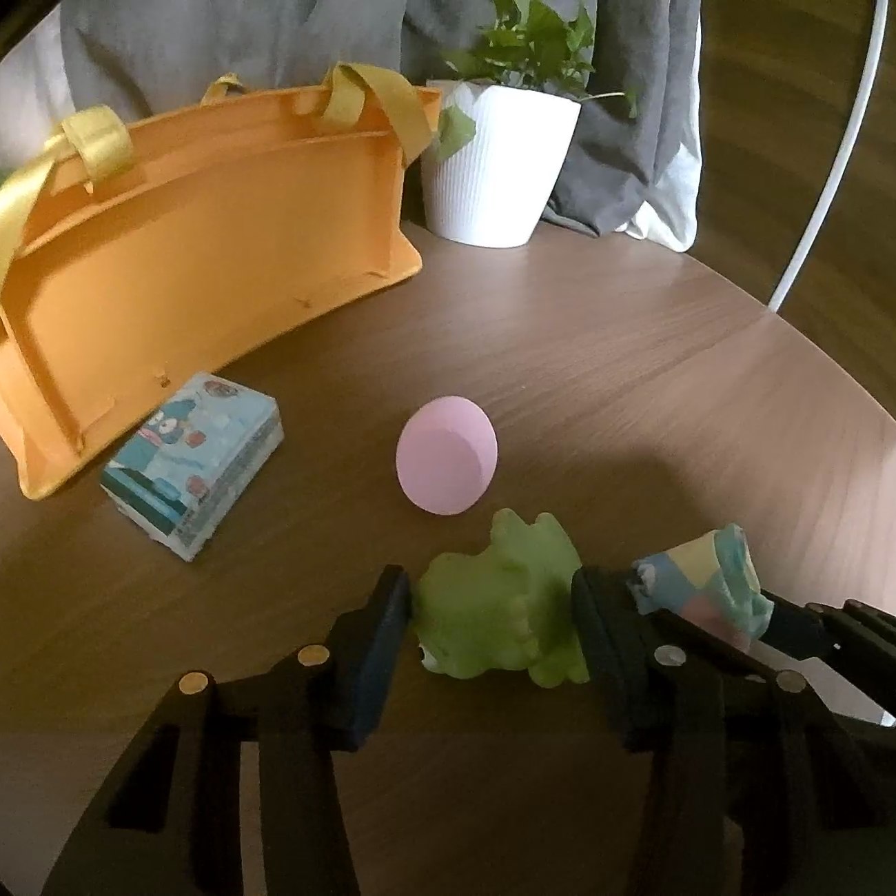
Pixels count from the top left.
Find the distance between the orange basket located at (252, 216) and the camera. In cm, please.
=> 15.2 cm.
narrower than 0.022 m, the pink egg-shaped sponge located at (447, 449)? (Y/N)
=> N.
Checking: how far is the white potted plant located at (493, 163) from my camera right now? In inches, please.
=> 10.8 in.
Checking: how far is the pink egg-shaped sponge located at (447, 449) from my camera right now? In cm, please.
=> 14.4 cm.
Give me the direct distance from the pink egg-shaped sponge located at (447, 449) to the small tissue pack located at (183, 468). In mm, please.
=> 98 mm.
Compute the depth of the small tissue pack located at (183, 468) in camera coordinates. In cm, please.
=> 12.3 cm.
